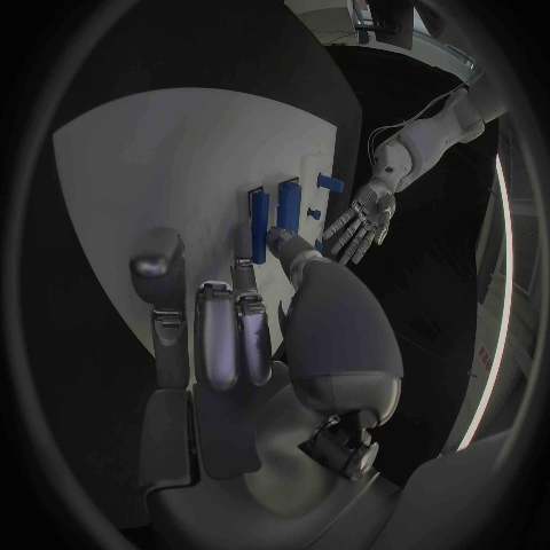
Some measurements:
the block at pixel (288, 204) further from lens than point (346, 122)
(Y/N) N
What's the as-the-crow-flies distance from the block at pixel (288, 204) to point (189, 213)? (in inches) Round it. 4in
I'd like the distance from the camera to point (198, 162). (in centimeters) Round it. 10cm
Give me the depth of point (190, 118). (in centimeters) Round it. 8cm
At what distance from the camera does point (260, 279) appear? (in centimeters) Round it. 21cm
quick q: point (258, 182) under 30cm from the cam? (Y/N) Y
